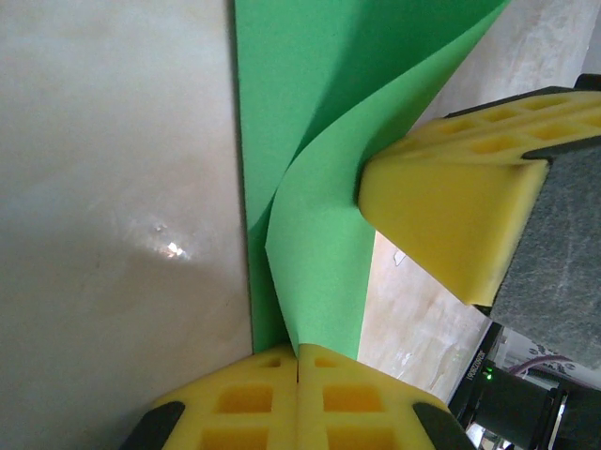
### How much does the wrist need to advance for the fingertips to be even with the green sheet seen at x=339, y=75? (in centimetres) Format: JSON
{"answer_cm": 1.2}

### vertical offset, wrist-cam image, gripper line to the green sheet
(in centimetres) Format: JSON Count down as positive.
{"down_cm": -6.7}

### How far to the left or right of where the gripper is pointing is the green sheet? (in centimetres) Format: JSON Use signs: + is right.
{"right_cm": 0.8}

